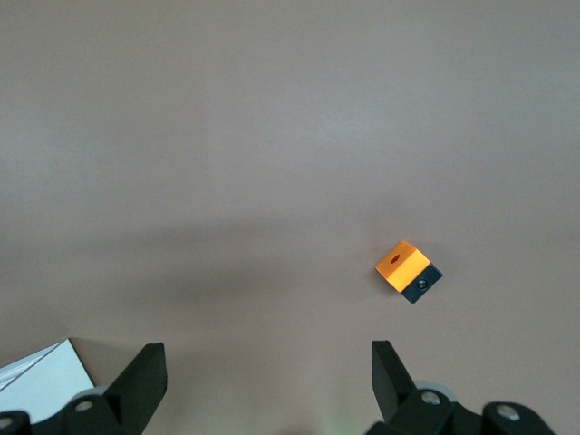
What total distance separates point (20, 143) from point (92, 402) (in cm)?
65.9

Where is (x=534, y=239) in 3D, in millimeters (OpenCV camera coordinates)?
(445, 38, 639)

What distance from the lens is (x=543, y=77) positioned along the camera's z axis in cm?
59.6

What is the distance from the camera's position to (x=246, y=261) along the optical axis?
0.635m

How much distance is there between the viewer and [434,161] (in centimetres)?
61.5

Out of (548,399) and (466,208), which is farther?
(548,399)

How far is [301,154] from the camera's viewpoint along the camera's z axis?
1.997ft

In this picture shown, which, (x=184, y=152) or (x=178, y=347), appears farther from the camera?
(x=178, y=347)

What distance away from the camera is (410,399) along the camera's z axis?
0.351 feet

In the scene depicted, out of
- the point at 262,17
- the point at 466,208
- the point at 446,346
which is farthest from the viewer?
the point at 446,346

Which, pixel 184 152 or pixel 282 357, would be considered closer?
pixel 184 152

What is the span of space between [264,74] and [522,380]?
0.756 metres

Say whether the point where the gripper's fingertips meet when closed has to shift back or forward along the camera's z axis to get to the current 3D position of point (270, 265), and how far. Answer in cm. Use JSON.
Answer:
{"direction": "forward", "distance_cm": 47.4}

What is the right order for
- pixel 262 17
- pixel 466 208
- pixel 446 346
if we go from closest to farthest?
pixel 262 17 → pixel 466 208 → pixel 446 346

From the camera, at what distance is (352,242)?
634mm

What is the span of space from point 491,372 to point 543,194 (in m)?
0.353

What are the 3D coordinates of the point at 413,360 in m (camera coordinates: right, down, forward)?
(0.234, 0.273, 0.672)

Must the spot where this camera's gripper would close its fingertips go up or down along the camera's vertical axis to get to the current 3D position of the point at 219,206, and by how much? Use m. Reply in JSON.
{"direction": "up", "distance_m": 0.082}

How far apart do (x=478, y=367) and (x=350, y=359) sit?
0.254 meters

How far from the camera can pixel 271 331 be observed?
657mm

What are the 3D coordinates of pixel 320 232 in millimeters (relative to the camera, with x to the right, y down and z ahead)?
(50, 24, 630)

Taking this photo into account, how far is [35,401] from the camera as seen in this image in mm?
533

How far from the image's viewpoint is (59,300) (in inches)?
25.04

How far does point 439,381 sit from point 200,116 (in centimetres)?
67.0

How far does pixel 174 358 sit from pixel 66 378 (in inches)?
7.05

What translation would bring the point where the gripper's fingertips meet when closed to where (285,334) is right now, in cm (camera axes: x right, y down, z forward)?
(-0.1, 15.8, 49.5)

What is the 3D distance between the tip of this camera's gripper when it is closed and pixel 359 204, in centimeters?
48.6
